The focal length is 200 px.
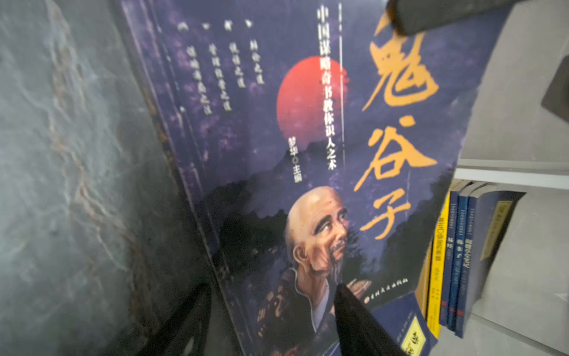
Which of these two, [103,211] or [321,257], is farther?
[321,257]

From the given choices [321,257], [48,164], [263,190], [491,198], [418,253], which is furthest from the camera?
[491,198]

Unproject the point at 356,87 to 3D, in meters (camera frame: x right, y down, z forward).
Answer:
(0.039, -0.038, 0.090)

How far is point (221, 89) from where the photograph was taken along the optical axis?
0.074 metres

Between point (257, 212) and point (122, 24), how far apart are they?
0.082 meters

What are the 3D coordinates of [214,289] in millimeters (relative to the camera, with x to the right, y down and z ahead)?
(-28, 52, 101)

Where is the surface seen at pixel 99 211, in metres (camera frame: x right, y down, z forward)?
(-0.059, 0.011, 0.069)

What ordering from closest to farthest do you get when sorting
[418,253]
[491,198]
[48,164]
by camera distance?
[48,164], [418,253], [491,198]

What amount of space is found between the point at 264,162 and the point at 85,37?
71mm

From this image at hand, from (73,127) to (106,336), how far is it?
71mm

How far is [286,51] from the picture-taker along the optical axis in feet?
0.258

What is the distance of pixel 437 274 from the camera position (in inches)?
11.10

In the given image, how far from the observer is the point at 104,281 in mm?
72

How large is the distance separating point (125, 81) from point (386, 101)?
109 millimetres

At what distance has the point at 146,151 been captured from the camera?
3.01 inches

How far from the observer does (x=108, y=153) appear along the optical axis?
0.069m

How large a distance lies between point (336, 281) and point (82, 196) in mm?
133

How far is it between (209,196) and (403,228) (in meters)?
0.125

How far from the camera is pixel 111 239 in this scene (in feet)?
0.237

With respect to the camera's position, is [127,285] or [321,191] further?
[321,191]

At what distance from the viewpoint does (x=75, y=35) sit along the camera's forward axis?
0.201 feet

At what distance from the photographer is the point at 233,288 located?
98mm

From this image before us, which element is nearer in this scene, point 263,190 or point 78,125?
point 78,125
